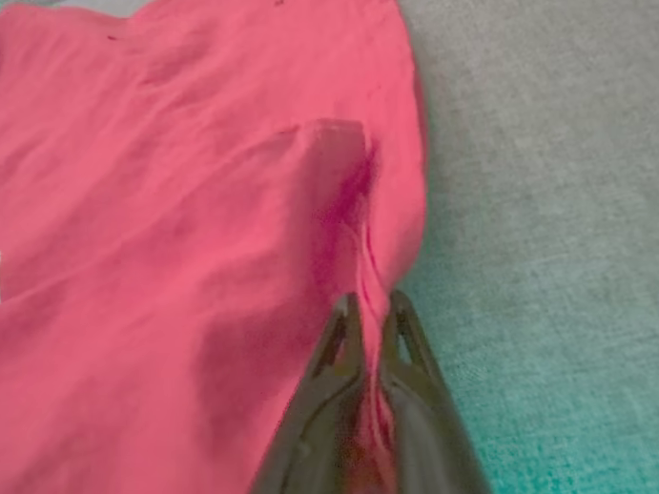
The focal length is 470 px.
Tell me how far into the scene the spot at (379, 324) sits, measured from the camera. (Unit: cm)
9.5 cm
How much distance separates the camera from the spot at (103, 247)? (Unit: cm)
14.1 cm
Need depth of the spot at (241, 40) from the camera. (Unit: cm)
18.7 cm
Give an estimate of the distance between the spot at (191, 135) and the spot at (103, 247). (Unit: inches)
1.7 in
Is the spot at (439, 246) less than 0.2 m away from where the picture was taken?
Yep
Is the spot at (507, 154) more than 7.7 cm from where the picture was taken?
Yep
